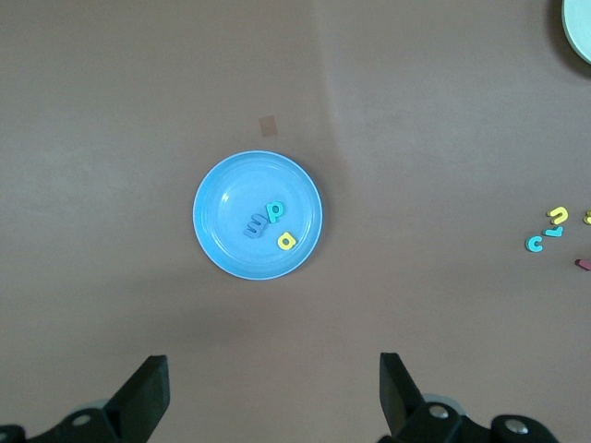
Give the 3D distance separating point (x=398, y=145) and point (x=138, y=224).
A) 211 millimeters
B) 1820 millimeters
C) 887 millimeters
D) 432 millimeters
D) 432 millimeters
Work out how far point (x=138, y=224) is from the camera's viewpoint.
A) 575 millimeters
B) 292 millimeters
A) 575 millimeters
How far away from the viewer does point (x=398, y=145) sit?
A) 554 millimeters
B) 289 millimeters
A) 554 millimeters
Checking: how far is point (x=1, y=256) from my camera right now?
A) 585 millimeters
B) 845 millimeters
A) 585 millimeters
How far apart are point (x=443, y=367) and point (x=379, y=93) in real space, point to point?
A) 454 millimeters
B) 263 millimeters
C) 1355 millimeters
D) 785 millimeters
A) 454 millimeters
Estimate the camera's range to point (x=430, y=168).
A) 823 millimeters
B) 556 millimeters
B) 556 millimeters
How far does the camera sit from point (x=443, y=367)?
A) 338 millimeters
B) 194 millimeters
C) 1021 millimeters
D) 587 millimeters
D) 587 millimeters
